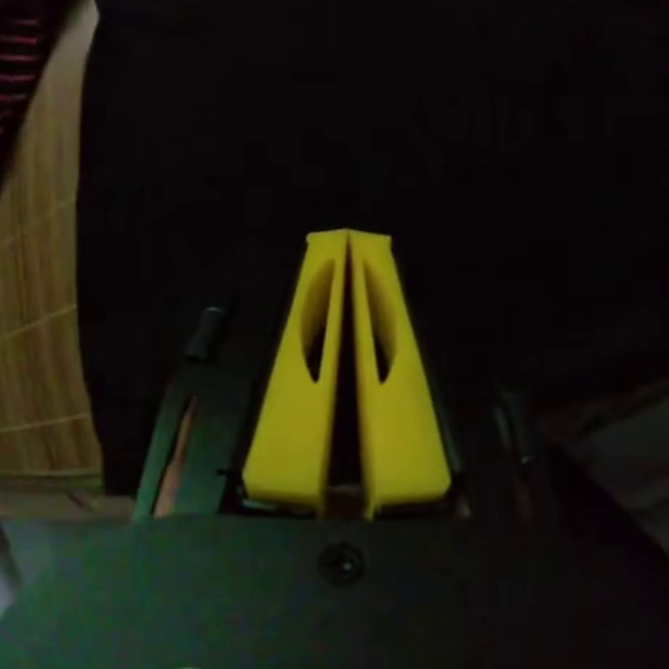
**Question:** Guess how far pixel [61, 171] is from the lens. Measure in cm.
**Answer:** 29.4 cm

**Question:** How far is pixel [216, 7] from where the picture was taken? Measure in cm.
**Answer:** 23.5 cm

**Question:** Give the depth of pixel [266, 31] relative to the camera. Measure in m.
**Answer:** 0.228 m

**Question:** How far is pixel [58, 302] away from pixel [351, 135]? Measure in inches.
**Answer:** 10.9 in

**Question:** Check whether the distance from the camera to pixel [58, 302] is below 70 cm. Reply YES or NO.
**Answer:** YES

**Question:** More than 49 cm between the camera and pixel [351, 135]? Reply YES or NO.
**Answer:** NO

